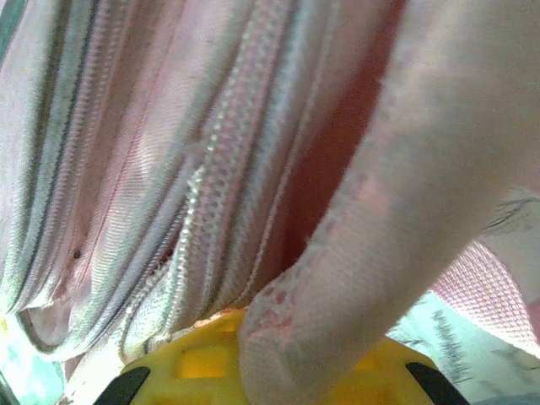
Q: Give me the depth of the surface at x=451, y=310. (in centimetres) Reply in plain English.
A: Looking through the camera, the surface at x=451, y=310 is about 11.4 centimetres away.
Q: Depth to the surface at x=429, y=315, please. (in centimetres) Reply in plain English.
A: From the lens, the surface at x=429, y=315 is about 11.9 centimetres away.
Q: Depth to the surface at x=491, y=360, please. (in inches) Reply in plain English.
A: The surface at x=491, y=360 appears at a camera distance of 4.3 inches.
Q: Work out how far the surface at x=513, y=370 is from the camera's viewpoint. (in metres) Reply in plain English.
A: The distance from the camera to the surface at x=513, y=370 is 0.105 metres.
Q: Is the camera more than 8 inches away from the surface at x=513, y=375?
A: No
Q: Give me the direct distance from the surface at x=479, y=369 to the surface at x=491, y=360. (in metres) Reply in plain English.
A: As the crow flies, the surface at x=479, y=369 to the surface at x=491, y=360 is 0.005 metres.
